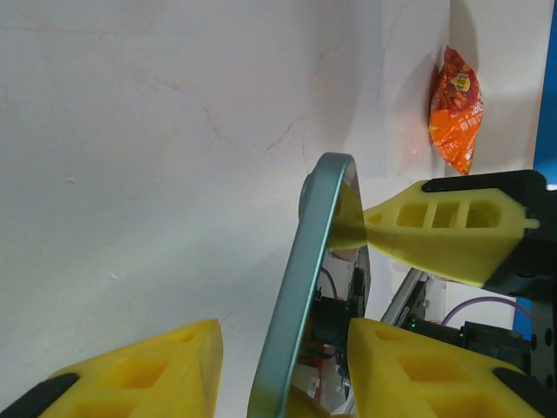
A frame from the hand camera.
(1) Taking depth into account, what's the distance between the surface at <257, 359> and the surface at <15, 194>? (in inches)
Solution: 5.8
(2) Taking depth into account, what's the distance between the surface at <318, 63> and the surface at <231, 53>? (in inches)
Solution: 3.1
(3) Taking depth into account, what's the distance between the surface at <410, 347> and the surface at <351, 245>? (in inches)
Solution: 2.0
